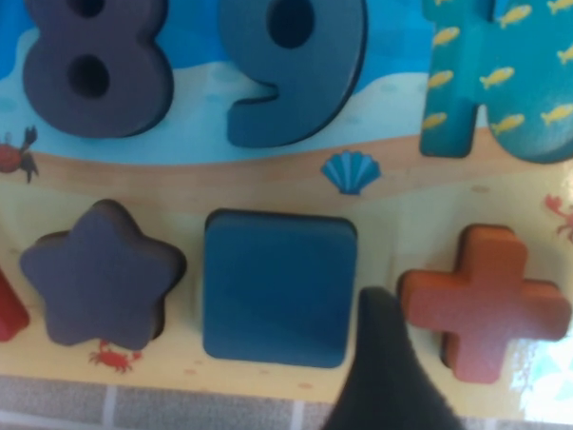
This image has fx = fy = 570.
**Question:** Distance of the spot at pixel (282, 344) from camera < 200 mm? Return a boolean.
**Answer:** True

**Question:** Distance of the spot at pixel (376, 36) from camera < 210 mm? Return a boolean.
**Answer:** True

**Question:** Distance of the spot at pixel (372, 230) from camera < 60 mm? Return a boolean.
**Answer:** False

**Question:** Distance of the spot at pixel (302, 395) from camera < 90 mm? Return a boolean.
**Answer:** False

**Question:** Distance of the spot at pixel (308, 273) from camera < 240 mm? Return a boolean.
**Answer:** True

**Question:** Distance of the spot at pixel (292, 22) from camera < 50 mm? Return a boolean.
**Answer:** False

